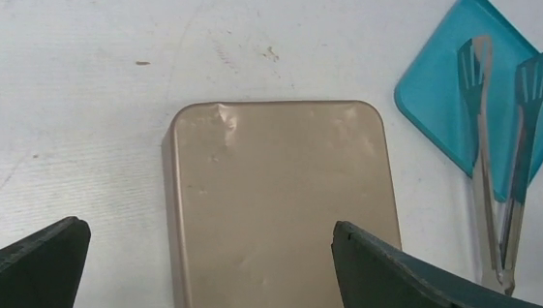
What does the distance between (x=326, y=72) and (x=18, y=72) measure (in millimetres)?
288

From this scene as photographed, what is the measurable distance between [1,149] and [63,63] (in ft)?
0.295

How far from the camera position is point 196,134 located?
31.2 cm

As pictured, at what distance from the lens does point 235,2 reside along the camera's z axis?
42.0 centimetres

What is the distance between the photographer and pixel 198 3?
1.330 feet

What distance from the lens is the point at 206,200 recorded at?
0.306 m

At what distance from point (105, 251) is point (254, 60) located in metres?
0.225

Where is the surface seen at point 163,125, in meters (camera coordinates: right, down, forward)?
(-0.098, -0.025, 0.370)

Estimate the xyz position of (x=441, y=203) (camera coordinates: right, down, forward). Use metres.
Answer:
(0.177, 0.053, 0.460)

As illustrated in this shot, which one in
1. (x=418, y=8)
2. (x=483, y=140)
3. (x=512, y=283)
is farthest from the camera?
(x=418, y=8)

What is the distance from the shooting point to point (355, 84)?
0.451m

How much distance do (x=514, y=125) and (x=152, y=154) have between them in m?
0.406

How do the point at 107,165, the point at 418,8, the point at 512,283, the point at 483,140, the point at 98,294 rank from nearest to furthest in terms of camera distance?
1. the point at 98,294
2. the point at 107,165
3. the point at 512,283
4. the point at 483,140
5. the point at 418,8

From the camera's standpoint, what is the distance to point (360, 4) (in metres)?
0.473

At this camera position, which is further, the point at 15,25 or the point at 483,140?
the point at 483,140

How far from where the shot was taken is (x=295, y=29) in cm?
43.8

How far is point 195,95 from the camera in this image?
38.6 cm

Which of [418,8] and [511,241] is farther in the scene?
[418,8]

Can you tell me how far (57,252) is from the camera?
11.5 cm

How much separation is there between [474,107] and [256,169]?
27.4 centimetres

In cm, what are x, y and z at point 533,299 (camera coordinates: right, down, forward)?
(28.3, 15.9, 47.8)

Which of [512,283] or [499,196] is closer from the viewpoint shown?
[512,283]

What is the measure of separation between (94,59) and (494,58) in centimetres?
44.3
